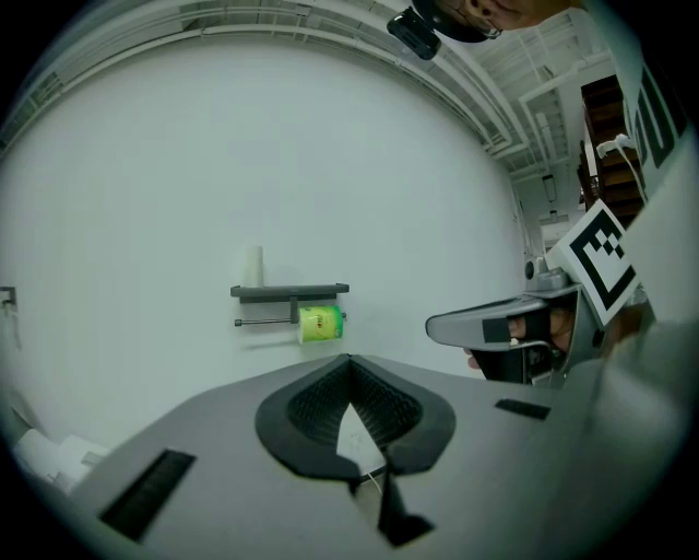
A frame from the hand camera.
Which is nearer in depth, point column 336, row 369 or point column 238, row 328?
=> point column 336, row 369
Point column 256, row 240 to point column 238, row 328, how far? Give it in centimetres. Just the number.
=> 25.2
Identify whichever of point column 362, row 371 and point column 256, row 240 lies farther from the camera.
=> point column 256, row 240
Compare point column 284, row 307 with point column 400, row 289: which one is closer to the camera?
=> point column 284, row 307
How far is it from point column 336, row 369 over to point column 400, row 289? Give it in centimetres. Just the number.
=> 56.9
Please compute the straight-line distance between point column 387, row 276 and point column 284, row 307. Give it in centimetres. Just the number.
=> 36.9
